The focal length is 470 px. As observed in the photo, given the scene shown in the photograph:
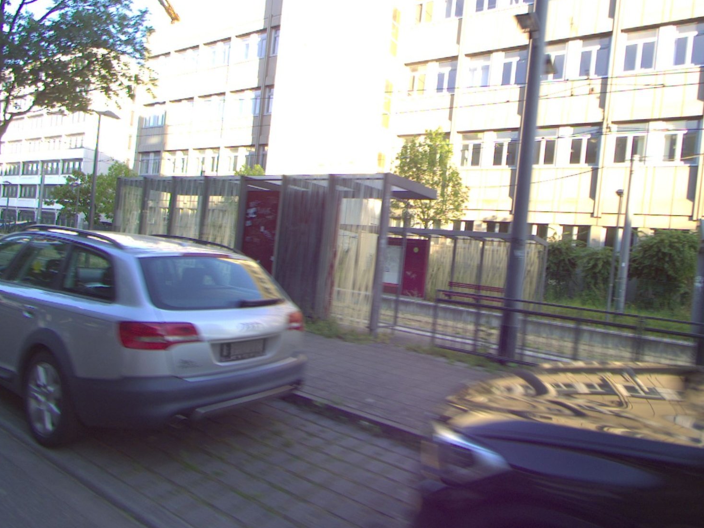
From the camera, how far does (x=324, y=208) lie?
351 inches

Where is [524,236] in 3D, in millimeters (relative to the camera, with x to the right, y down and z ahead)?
(2480, -379, 6572)

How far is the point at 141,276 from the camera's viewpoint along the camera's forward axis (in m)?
3.38

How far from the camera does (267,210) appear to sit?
32.1 ft

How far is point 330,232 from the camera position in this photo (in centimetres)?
868

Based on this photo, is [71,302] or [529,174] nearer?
[71,302]

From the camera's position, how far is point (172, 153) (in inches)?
1851

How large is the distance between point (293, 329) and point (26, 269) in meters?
2.22

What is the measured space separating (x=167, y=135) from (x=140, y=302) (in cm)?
4866

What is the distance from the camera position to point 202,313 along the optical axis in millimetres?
3290

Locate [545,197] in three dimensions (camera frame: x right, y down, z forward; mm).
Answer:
(10788, -3546, 25436)

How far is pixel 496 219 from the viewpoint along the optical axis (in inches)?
1060

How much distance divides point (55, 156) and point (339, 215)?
7046 cm

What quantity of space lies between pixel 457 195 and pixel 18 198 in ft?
243

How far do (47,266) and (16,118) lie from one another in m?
4.77

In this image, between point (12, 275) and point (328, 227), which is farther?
point (328, 227)

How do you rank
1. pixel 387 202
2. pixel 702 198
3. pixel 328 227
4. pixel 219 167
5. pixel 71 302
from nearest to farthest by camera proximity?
pixel 71 302, pixel 387 202, pixel 328 227, pixel 702 198, pixel 219 167

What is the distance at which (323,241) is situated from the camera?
8654 millimetres

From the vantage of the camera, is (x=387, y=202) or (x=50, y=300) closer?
(x=50, y=300)

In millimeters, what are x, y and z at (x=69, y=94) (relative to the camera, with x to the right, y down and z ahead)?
(-4109, -2392, 7356)

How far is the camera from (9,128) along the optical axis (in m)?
7.42

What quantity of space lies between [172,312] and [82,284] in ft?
2.88

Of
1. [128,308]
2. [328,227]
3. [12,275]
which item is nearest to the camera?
[128,308]
